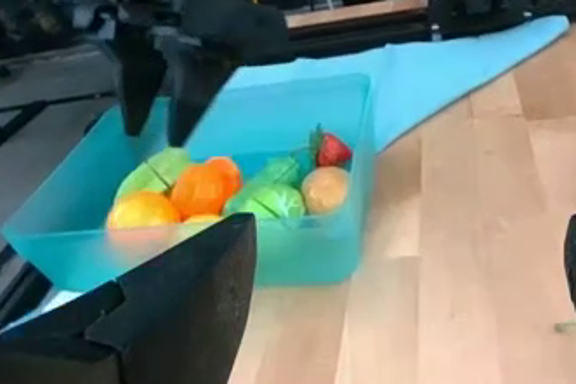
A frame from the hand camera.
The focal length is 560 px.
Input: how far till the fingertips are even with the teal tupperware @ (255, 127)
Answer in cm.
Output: 40.2 centimetres
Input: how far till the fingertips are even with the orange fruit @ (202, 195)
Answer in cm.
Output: 29.8 centimetres
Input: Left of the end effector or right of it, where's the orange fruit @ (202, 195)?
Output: Left
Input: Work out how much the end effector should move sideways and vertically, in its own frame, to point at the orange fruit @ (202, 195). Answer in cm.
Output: 13.6 centimetres left, then 13.3 centimetres down
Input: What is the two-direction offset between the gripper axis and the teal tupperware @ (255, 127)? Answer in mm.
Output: 111 millimetres left, then 112 millimetres down
